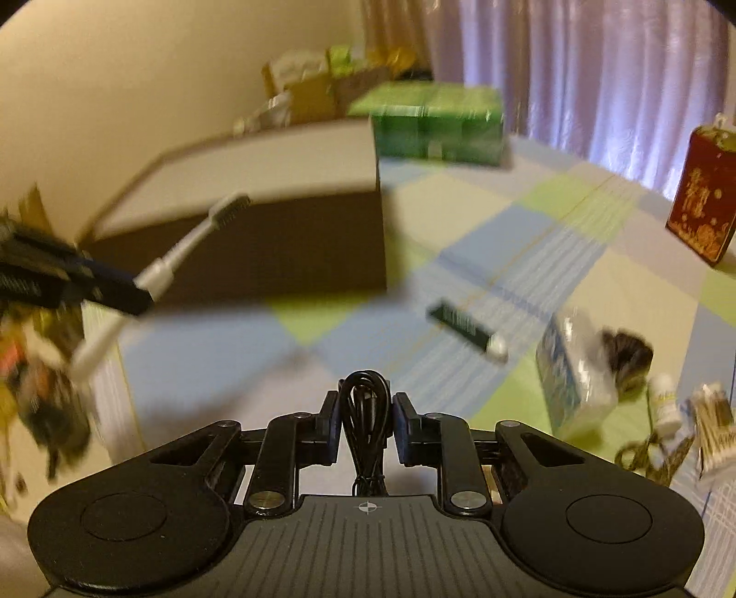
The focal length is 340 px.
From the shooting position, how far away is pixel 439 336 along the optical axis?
0.959ft

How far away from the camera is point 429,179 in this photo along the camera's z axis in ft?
1.612

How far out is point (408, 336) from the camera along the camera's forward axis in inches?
11.64

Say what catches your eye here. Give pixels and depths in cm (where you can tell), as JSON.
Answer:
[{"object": "blue packet", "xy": [571, 382], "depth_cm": 19.7}, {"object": "coiled black cable", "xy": [365, 414]}, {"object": "small white bottle", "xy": [663, 400]}, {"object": "box", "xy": [275, 248], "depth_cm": 29.5}, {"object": "dark hair tie", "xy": [628, 356]}]

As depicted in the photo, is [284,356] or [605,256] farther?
[605,256]

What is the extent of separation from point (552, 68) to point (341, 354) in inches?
60.06

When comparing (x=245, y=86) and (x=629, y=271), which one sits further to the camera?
(x=245, y=86)

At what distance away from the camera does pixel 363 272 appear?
1.042ft

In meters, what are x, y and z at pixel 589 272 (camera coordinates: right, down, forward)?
(0.250, -0.051, 0.325)

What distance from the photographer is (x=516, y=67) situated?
3.541ft

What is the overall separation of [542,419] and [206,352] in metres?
0.298

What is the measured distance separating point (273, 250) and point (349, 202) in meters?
0.083

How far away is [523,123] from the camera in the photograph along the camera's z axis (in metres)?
1.254

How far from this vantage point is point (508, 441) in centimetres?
7.8

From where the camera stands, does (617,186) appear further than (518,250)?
Yes

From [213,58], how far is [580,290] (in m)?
1.801

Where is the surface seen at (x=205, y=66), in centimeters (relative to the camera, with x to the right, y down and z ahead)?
(-78.2, -121.4, 119.3)

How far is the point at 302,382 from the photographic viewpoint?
0.272 metres
